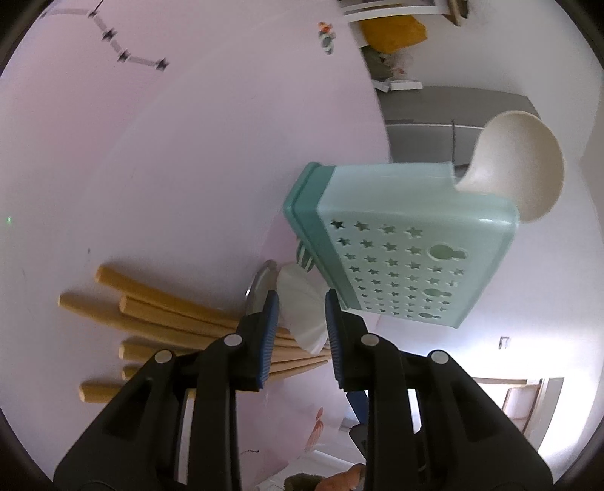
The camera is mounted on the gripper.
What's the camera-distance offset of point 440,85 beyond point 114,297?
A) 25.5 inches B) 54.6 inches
B
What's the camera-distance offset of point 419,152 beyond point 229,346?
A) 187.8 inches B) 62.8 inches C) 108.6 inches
B
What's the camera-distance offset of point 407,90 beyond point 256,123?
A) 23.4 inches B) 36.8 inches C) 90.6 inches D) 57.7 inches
D
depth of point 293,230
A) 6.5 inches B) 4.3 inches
A
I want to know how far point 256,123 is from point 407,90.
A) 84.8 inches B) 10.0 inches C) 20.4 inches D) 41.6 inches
A
